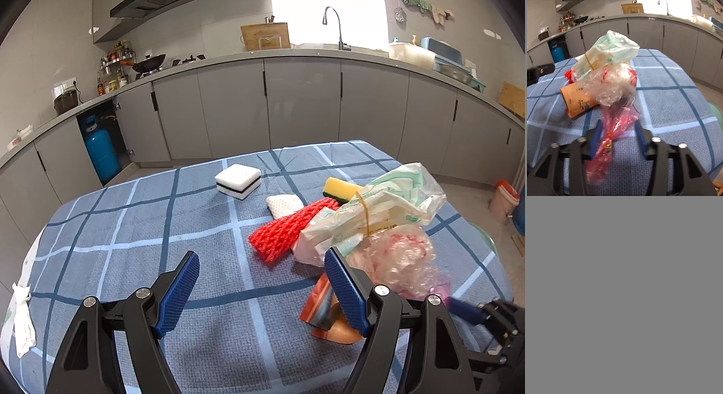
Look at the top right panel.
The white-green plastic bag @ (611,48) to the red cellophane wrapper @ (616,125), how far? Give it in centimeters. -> Straight line: 11.5 cm.
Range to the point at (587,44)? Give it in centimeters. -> 127.0 cm.
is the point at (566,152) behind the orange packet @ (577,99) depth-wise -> nope
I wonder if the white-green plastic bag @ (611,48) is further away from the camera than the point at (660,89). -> nope
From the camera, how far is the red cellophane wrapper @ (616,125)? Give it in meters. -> Approximately 0.125 m.
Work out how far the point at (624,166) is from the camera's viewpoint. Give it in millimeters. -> 96 mm from the camera.
